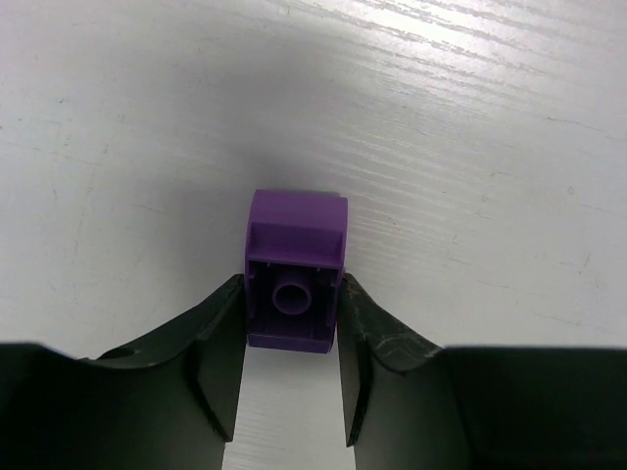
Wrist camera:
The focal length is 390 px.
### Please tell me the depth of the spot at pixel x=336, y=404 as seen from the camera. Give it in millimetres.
182 millimetres

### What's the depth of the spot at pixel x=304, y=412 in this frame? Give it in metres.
0.185 metres

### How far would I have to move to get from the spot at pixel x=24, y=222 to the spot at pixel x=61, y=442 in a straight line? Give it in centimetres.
13.1 centimetres

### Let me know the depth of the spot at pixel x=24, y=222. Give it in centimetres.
14.2 centimetres

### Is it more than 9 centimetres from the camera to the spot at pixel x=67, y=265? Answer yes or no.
yes

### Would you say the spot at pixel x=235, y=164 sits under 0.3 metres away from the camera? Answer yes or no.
yes

